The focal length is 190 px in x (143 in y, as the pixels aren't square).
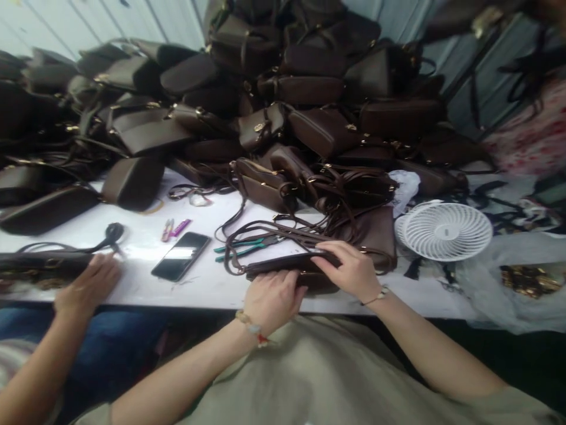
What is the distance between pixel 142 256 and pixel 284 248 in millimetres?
379

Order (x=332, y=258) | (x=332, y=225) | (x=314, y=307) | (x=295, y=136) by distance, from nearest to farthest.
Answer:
(x=332, y=258) → (x=314, y=307) → (x=332, y=225) → (x=295, y=136)

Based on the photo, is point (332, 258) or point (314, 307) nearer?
point (332, 258)

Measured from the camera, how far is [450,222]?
0.36 m

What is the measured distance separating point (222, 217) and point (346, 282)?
17.44 inches

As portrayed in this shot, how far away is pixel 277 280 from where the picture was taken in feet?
1.06

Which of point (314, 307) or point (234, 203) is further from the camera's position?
point (234, 203)

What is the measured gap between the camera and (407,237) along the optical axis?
37.8 cm

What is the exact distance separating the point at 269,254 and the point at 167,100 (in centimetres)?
88.6

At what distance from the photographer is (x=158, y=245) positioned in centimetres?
55.2

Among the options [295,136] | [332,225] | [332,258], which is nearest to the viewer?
[332,258]

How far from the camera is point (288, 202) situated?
1.741ft

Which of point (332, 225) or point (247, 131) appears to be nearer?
point (332, 225)

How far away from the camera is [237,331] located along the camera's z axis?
0.27 meters

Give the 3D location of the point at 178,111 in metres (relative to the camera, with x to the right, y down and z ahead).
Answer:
(-0.330, -0.426, 0.623)

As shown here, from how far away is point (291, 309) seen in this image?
0.30m

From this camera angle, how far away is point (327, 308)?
1.399 ft

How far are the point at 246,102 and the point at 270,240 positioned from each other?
754 mm

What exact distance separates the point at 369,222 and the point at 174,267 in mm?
527

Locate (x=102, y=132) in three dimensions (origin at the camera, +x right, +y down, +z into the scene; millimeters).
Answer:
(-582, -345, 654)

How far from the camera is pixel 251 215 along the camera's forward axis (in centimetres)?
60.0

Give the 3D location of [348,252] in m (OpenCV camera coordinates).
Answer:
(0.110, 0.088, 0.303)

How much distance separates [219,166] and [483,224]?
2.466 feet
